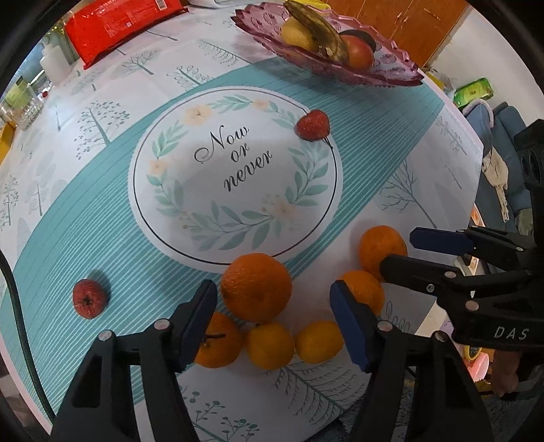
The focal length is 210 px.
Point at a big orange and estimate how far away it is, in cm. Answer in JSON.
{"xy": [255, 284], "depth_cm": 11.2}
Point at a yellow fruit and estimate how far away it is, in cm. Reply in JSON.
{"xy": [320, 341], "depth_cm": 12.2}
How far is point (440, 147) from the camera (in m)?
0.23
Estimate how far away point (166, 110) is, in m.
0.18
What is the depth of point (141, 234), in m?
0.15
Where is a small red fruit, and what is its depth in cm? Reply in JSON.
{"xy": [314, 126], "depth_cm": 16.5}
